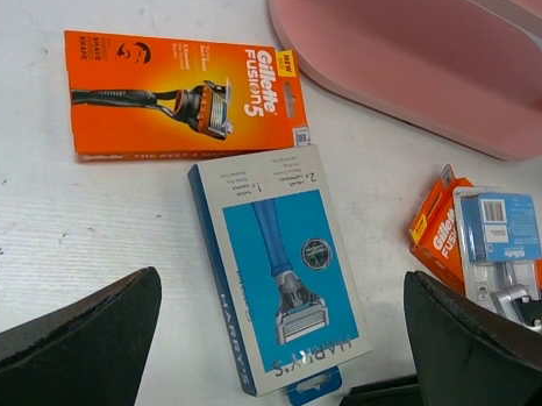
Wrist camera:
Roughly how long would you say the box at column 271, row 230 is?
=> Around 18.6 cm
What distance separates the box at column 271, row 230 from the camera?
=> Around 37.7 cm
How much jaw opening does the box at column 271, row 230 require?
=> Around 11.3 cm
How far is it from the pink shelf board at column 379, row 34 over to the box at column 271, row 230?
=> Around 24.9 cm
